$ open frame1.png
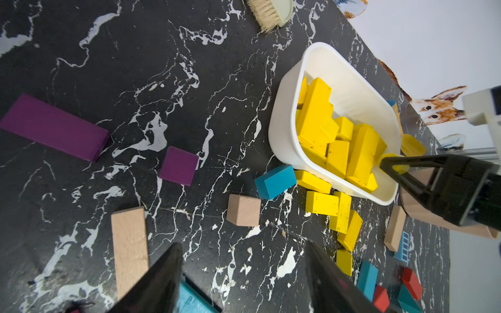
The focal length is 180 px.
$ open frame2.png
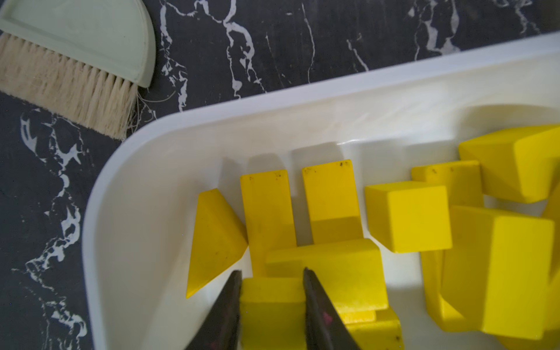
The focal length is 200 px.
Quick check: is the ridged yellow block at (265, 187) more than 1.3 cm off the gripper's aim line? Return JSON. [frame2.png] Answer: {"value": true}
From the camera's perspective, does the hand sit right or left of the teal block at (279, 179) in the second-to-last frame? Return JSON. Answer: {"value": "left"}
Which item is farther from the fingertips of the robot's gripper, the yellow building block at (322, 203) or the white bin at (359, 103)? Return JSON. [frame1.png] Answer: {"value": "white bin"}
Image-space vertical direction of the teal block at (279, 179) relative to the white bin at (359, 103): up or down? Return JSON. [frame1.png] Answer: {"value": "down"}
